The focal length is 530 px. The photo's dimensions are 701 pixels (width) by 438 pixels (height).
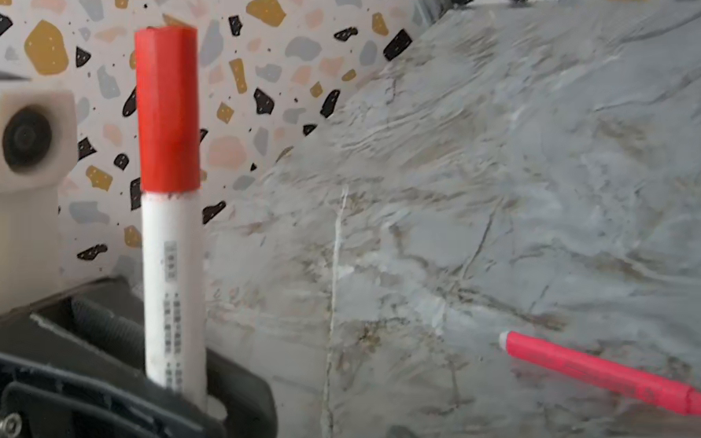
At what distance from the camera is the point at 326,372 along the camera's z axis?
1.514 feet

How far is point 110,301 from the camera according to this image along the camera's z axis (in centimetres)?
16.7

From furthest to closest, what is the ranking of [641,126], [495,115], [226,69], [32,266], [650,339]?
[226,69] > [495,115] > [641,126] > [650,339] > [32,266]

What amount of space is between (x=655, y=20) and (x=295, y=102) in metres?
0.433

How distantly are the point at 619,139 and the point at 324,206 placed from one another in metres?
0.274

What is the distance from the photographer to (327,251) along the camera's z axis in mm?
572

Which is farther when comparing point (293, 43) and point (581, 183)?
point (293, 43)

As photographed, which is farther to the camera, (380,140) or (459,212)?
(380,140)

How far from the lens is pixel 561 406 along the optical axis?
0.382m

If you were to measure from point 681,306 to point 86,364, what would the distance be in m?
0.375

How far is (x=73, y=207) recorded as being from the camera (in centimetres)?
67.0

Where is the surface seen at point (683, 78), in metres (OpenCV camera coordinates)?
(0.273, -0.119, 0.549)

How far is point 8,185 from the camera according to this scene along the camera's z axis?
143mm

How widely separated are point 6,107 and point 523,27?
698 millimetres

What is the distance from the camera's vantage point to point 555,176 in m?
0.523

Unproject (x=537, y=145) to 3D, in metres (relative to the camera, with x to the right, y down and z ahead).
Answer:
(0.163, -0.068, 0.558)

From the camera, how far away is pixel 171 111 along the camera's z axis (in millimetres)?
119

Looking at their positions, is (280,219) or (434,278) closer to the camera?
(434,278)

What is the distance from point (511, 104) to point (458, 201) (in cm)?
14.0

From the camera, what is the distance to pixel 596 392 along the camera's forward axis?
1.253 ft

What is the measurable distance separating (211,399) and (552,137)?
1.579 feet

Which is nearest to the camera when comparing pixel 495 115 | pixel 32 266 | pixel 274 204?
pixel 32 266

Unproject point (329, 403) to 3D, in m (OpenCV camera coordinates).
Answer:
(-0.022, 0.132, 0.440)
